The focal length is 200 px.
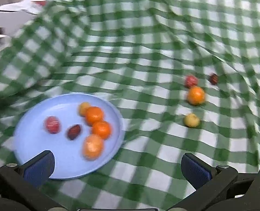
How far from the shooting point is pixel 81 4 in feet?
2.109

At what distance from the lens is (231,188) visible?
8.0 cm

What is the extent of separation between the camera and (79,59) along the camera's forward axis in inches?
22.29

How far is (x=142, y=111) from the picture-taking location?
0.407 meters

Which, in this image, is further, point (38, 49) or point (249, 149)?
point (38, 49)

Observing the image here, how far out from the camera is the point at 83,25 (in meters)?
0.631

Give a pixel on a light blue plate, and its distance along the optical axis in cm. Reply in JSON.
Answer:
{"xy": [33, 141], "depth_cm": 34.2}

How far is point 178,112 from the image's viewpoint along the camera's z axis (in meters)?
0.404

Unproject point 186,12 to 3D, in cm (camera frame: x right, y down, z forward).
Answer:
(17.6, -28.4, 56.2)

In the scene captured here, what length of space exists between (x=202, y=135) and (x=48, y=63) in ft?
1.325

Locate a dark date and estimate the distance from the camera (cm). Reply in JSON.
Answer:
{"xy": [214, 79], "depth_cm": 46.4}

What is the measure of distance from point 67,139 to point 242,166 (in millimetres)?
311

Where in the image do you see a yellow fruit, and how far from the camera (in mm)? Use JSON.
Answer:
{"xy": [191, 120], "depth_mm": 369}

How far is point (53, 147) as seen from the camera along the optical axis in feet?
1.108

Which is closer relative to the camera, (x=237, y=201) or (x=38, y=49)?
(x=237, y=201)

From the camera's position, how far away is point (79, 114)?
39.6 cm

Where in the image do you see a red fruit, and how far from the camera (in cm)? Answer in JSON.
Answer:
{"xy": [190, 80], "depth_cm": 45.5}

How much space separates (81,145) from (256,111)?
0.372 m

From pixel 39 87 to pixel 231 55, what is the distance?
528mm

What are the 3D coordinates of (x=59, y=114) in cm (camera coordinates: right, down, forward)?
(-14.1, 1.9, 39.4)
